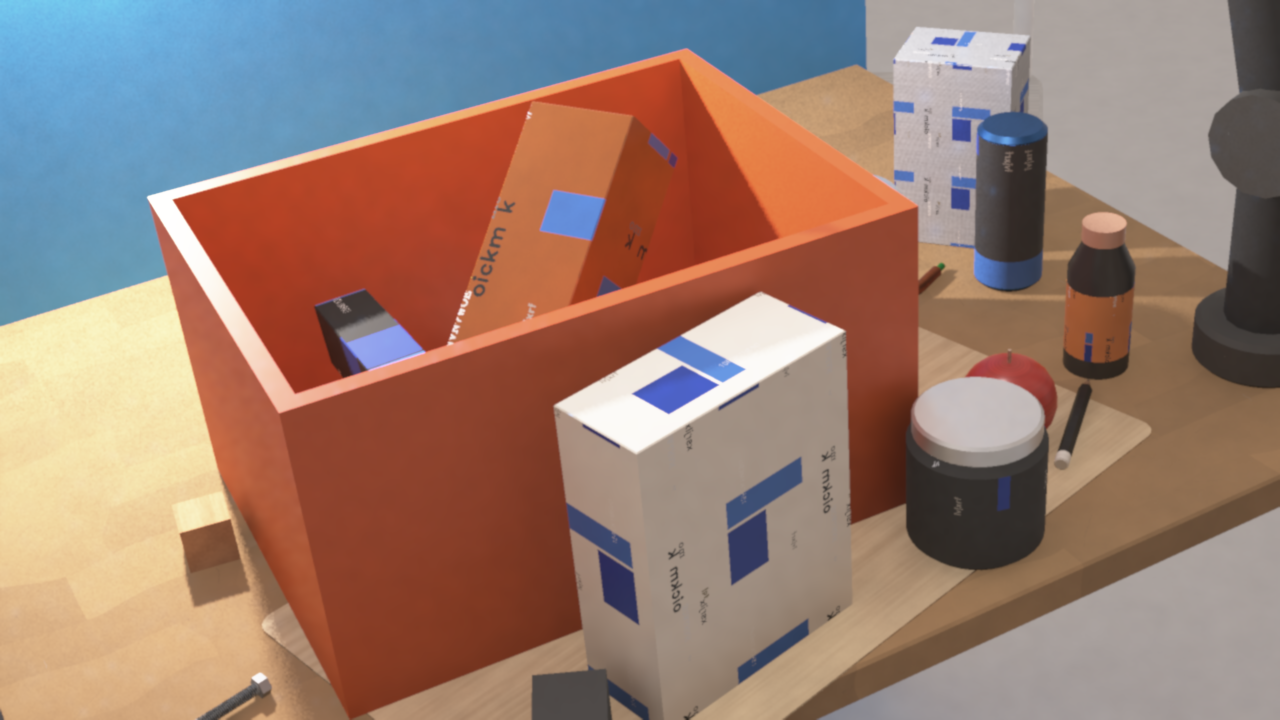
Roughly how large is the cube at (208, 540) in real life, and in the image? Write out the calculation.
True span ≈ 4.6 cm
Edge pixels: (197, 498), (215, 565)
Span in pixels = √((215 - 197)² + (565 - 498)²) = 69 px
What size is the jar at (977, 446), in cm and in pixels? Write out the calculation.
True span ≈ 12.1 cm
Edge pixels: (977, 377), (977, 569)
Span in pixels = 569 - 377 = 192 px
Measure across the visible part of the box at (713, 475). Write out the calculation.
True span ≈ 21.4 cm
Edge pixels: (694, 328), (740, 683)
Span in pixels = √((740 - 694)² + (683 - 328)²) = 358 px
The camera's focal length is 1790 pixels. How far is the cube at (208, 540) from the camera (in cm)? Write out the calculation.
Distance from the camera = focal length · true span / span in pixels = 1790 · 4.6 / 69 = 119.3 cm
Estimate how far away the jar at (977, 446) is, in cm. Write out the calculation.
Distance from the camera = focal length · true span / span in pixels = 1790 · 12.1 / 192 = 112.8 cm
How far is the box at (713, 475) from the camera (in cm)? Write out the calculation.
Distance from the camera = focal length · true span / span in pixels = 1790 · 21.4 / 358 = 107.0 cm
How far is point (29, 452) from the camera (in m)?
1.334
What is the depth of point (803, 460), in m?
1.021
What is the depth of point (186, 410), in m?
1.365
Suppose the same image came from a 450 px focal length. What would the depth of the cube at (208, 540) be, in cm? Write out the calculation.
Distance from the camera = focal length · true span / span in pixels = 450 · 4.6 / 69 = 30.0 cm
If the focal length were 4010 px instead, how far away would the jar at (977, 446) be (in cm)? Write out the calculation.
Distance from the camera = focal length · true span / span in pixels = 4010 · 12.1 / 192 = 252.7 cm
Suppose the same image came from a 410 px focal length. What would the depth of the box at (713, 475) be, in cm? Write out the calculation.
Distance from the camera = focal length · true span / span in pixels = 410 · 21.4 / 358 = 24.5 cm
